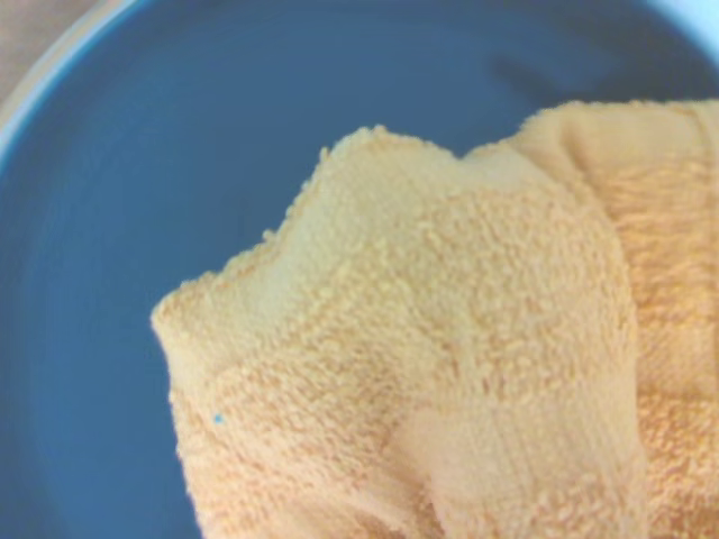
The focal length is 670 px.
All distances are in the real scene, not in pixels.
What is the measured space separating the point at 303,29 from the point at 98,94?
0.06 meters

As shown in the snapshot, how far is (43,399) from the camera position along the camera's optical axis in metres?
0.19

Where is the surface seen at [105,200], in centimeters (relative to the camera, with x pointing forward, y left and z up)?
(18.6, 7.2, 2.0)

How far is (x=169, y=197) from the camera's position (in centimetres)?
18.4

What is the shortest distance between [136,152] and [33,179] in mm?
29

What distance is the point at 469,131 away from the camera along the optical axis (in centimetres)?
17.7

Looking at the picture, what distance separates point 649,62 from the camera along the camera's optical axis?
0.17m

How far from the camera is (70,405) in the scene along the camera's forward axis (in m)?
0.19

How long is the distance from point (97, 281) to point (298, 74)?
7.9cm

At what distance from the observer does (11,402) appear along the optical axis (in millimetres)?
188

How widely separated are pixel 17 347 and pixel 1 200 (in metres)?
0.04

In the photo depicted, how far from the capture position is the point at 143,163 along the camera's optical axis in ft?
0.60

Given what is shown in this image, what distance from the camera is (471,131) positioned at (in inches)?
6.96

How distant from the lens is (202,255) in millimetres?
184

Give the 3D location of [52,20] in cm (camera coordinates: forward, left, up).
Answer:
(18.6, 8.7, 6.9)

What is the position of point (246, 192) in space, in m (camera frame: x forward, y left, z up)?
(0.183, 0.033, 0.022)

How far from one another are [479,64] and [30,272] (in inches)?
5.27

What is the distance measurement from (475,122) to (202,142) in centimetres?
7.3
